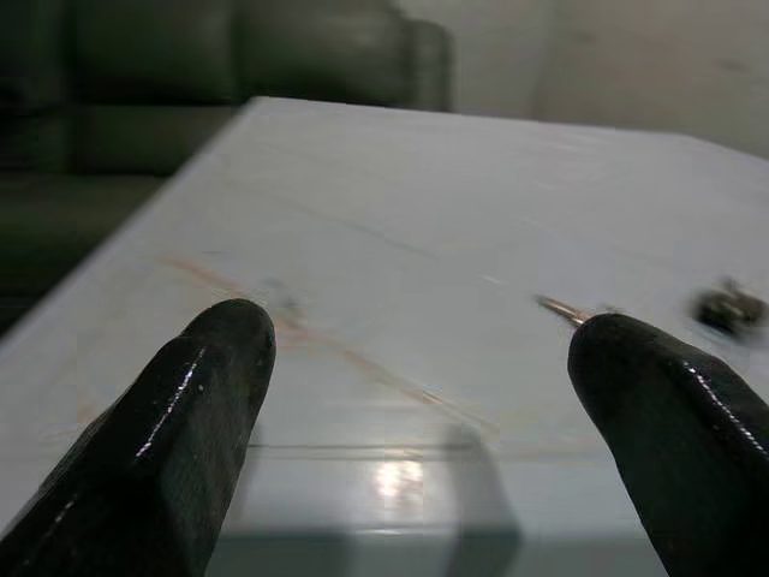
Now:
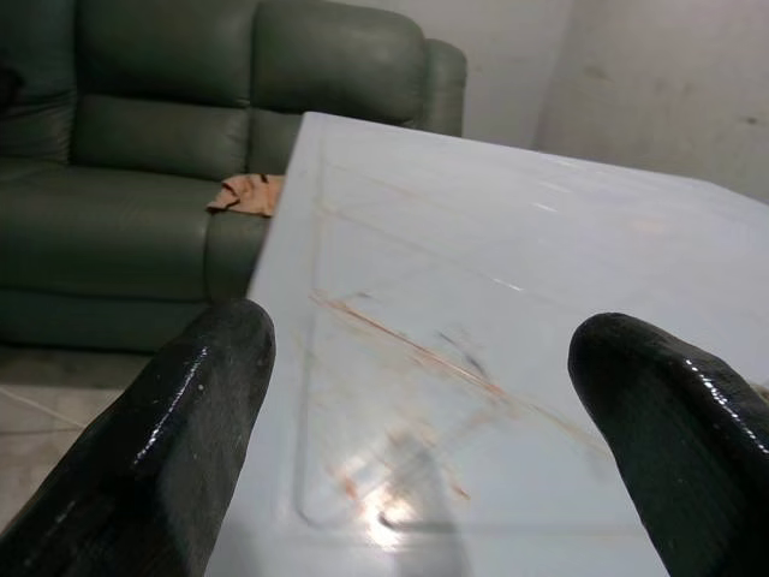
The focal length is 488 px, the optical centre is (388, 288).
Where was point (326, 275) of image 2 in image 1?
[186, 238]
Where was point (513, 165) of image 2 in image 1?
[468, 132]
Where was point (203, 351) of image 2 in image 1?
on the gripper
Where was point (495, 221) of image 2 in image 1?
[411, 183]
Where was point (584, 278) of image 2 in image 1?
[480, 229]
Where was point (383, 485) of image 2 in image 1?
hidden
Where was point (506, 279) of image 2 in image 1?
[387, 233]
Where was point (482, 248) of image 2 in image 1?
[378, 207]
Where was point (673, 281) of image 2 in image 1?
[585, 228]
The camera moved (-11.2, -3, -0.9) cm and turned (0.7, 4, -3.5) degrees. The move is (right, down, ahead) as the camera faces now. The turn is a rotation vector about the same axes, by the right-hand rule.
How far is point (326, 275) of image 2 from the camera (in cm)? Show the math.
In image 1: (186, 238)
Lens distortion: small
Corrected for the turn = (186, 238) rotated by (-0.7, -4, 3.5) degrees = (149, 229)
Disparity in x = 149 − 326 = -177 px
Pixels from centre = 149 − 388 = -239 px
Depth = (focal length × move right − pixels from centre × move ahead) ÷ disparity = (488 × (-11.2) − (-239) × (-0.9)) ÷ (-177) = (-5465.6 − 215.1) ÷ (-177) = -5680.7 ÷ (-177) = 32.1 cm
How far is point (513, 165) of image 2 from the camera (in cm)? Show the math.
In image 1: (468, 132)
Lens distortion: small
Corrected for the turn = (468, 132) rotated by (-0.7, -4, 3.5) degrees = (442, 144)
Disparity in x = 442 − 513 = -71 px
Pixels from centre = 442 − 388 = 54 px
Depth = (focal length × move right − pixels from centre × move ahead) ÷ disparity = (488 × (-11.2) − 54 × (-0.9)) ÷ (-71) = (-5465.6 − (-48.6)) ÷ (-71) = -5417 ÷ (-71) = 76.3 cm
